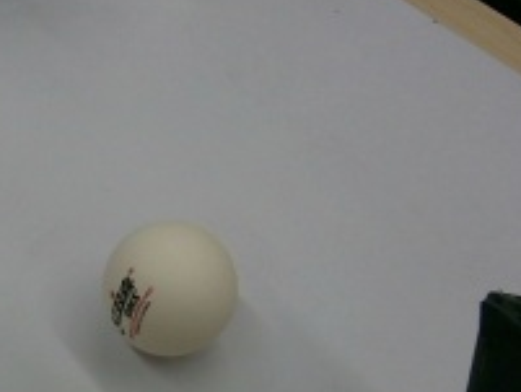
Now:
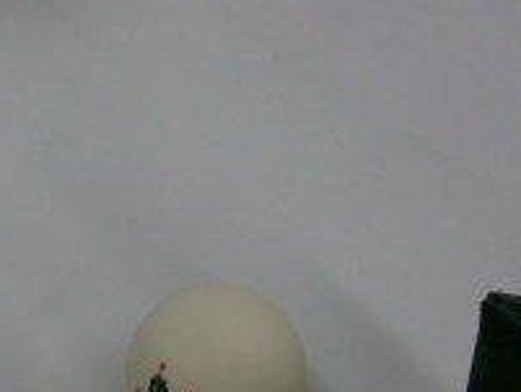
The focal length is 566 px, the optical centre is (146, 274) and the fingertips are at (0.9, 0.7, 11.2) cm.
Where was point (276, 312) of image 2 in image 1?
[216, 244]
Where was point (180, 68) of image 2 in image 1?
[151, 75]
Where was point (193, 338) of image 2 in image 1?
[153, 251]
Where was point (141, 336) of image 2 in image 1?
[114, 255]
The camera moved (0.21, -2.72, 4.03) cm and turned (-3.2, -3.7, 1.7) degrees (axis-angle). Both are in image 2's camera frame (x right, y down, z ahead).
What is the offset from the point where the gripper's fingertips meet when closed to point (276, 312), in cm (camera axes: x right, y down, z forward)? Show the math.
In image 1: (216, 244)
Lens distortion: small
With the camera's turn undone = (216, 244) rotated by (3.2, 3.7, -1.7) degrees = (252, 209)
Parallax in y = 209 - 312 = -103 px
Pixels from centre = 209 - 274 = -65 px
Depth = (focal length · move down - pixels from centre · move ahead) / parallax = (566 · (-2.72) - (-65) · 4.03) / (-103) = (-1539.52 - (-261.95)) / (-103) = -1277.57 / (-103) = 12.4 cm
Right of the camera = (x - centre x) · depth / focal length = (276 - 146) · 12.4 / 566 = 2.8 cm
Down from the camera = (y - centre y) · depth / focal length = (312 - 274) · 12.4 / 566 = 0.8 cm
Offset = (right, down, depth) - fingertips = (2.8, 0.8, 12.4) - (0.9, 0.7, 11.2) = (1.9, 0.1, 1.2) cm
Between the fingers? maybe
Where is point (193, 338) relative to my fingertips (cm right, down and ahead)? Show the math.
In image 1: (153, 251)
Lens distortion: small
With the camera's turn undone = (153, 251) rotated by (3.2, 3.7, -1.7) degrees = (189, 218)
Parallax in y = 218 - 338 = -120 px
Pixels from centre = 218 - 274 = -56 px
Depth = (focal length · move down - pixels from centre · move ahead) / parallax = (566 · (-2.72) - (-56) · 4.03) / (-120) = (-1539.52 - (-225.68)) / (-120) = -1313.84 / (-120) = 10.9 cm
Right of the camera = (x - centre x) · depth / focal length = (193 - 146) · 10.9 / 566 = 0.9 cm
Down from the camera = (y - centre y) · depth / focal length = (338 - 274) · 10.9 / 566 = 1.2 cm
Offset = (right, down, depth) - fingertips = (0.9, 1.2, 10.9) - (0.9, 0.7, 11.2) = (0.0, 0.5, -0.3) cm
Between the fingers? yes
